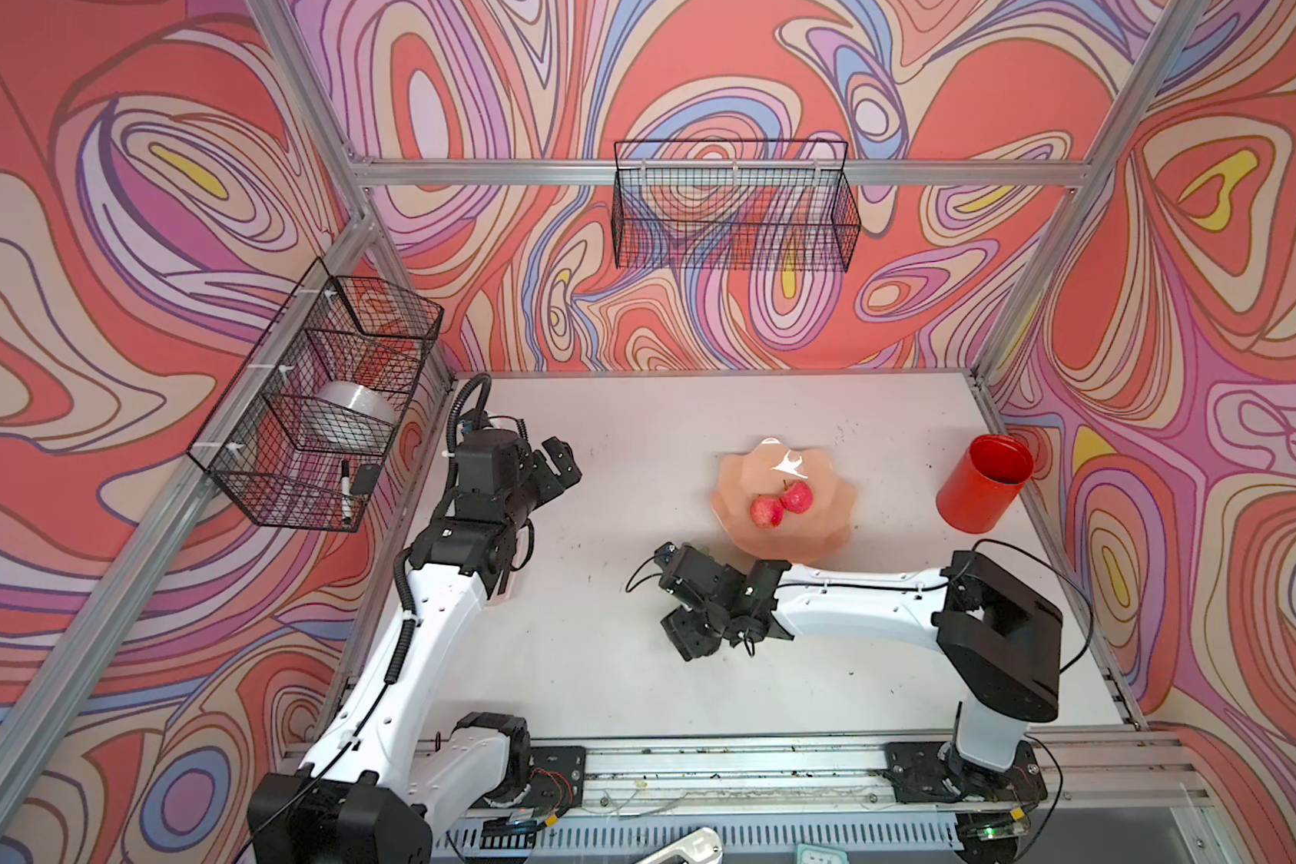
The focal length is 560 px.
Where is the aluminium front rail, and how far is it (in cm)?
(1106, 771), 77.3 cm
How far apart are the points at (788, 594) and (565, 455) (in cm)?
32.5
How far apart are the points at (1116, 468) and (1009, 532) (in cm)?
19.2
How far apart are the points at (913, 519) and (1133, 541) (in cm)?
31.6
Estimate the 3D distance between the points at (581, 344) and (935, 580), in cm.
90.7
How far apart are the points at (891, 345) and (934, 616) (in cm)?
86.4
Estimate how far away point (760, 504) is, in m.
0.967
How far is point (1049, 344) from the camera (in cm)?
106.2
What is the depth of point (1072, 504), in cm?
99.6
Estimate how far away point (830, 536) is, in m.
0.956
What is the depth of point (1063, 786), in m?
0.682
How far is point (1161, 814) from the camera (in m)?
0.741
